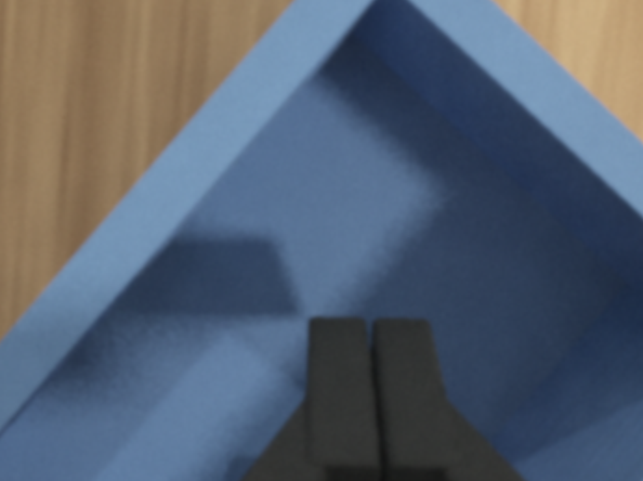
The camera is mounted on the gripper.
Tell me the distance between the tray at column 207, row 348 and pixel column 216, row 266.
16mm

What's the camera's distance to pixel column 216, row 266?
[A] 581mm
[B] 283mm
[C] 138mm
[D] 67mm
C

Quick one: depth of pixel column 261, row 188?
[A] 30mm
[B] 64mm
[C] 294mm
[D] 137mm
D

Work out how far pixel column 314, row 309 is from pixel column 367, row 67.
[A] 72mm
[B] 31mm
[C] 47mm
C

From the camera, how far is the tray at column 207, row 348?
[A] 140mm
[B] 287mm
A

